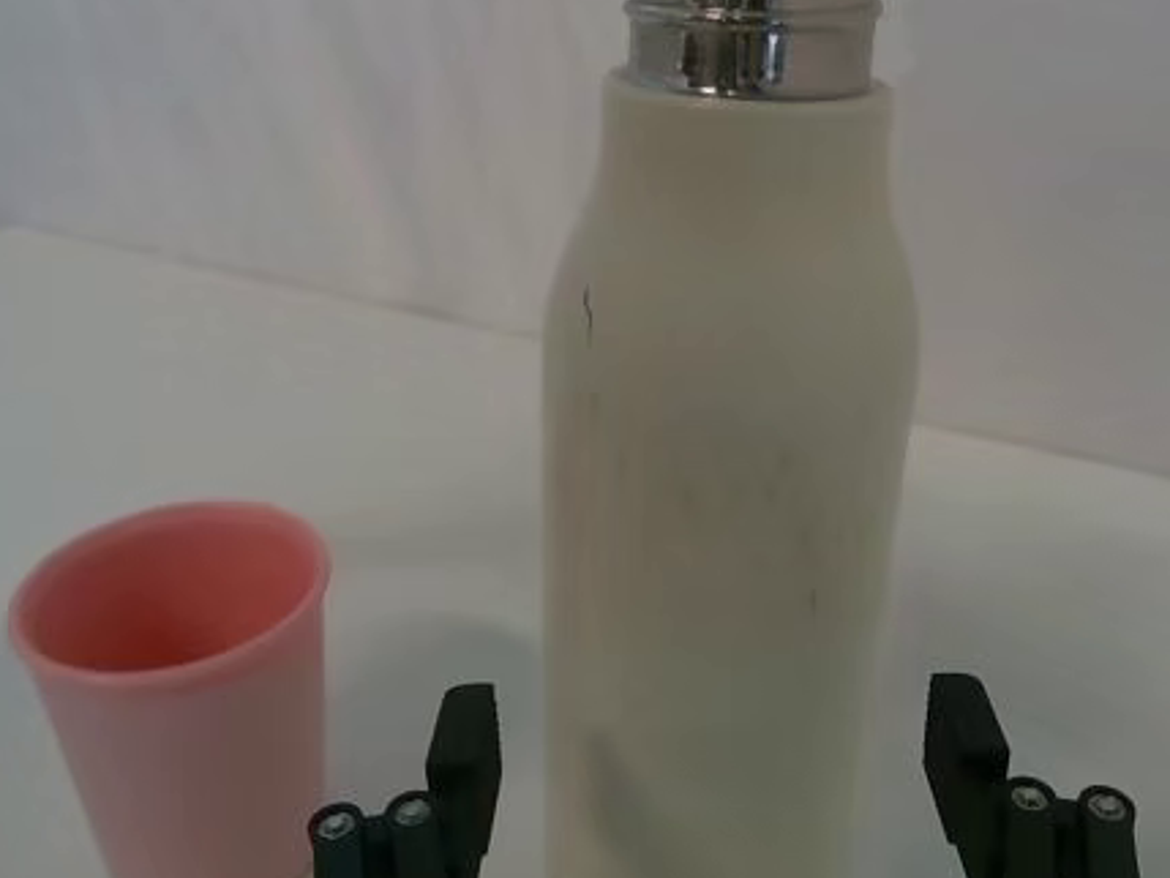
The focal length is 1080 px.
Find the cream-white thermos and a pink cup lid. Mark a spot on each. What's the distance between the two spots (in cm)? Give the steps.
Cream-white thermos: at (724, 486), depth ~ 17.1 cm
Pink cup lid: at (181, 707), depth ~ 22.0 cm
Gap across the image ~ 12.1 cm
Depth gap = 22.0 - 17.1 = 4.9 cm
Distance = sqrt(gap across the image**2 + depth gap**2) = sqrt(12.1**2 + 4.9**2) = 13.1 cm
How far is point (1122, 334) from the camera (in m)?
0.457
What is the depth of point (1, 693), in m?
0.325
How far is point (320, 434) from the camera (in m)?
0.485
